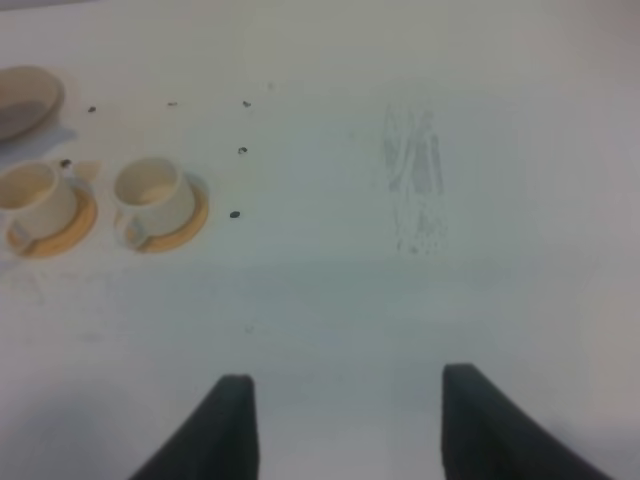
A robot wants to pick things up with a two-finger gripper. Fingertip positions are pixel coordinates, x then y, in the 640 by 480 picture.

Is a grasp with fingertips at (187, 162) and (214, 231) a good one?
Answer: No

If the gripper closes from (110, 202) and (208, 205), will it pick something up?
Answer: Yes

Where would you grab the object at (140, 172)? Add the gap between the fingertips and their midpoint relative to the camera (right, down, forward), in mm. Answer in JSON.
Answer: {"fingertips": [[107, 229], [204, 186]], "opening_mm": 80, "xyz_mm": [-125, -29, 470]}

